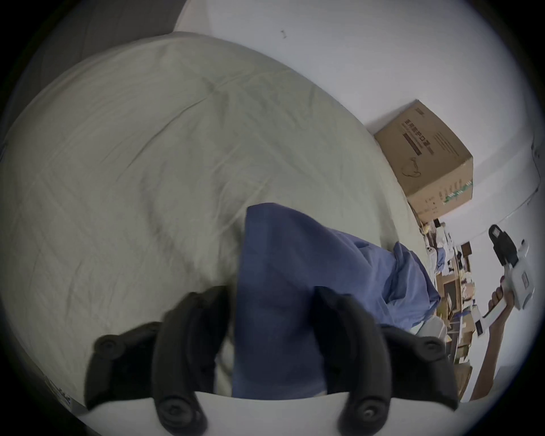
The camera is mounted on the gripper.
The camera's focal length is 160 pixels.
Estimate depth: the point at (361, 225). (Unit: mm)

Close to 236 millimeters.

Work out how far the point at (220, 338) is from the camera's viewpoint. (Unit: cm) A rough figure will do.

Around 8 centimeters.

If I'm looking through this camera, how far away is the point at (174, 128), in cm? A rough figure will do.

I'd say 13 centimeters.

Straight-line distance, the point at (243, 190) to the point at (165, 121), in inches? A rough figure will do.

I get 5 inches.

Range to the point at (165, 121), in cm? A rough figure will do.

I'd say 13 centimeters.

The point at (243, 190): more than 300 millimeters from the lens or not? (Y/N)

N

